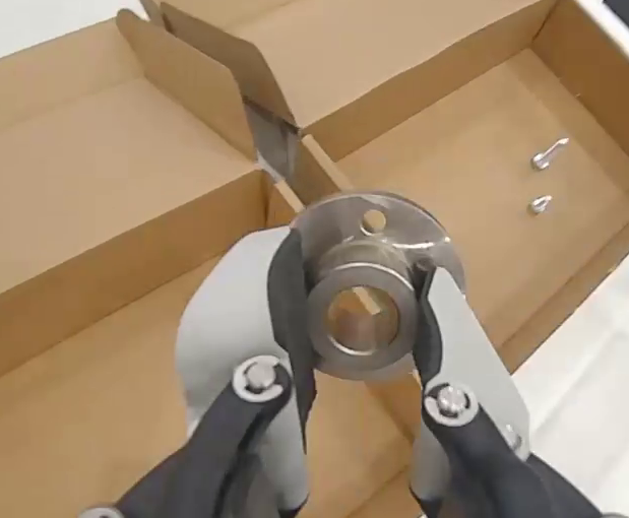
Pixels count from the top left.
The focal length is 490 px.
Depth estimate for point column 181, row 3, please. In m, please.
approximately 0.479 metres
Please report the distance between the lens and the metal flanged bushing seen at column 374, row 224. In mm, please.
approximately 133 millimetres
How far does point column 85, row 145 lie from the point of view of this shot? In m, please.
approximately 0.368 metres
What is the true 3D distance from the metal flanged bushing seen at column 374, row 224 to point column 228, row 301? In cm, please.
approximately 5.1 centimetres
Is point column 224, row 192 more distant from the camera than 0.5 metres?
nope
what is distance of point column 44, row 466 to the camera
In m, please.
approximately 0.297 metres
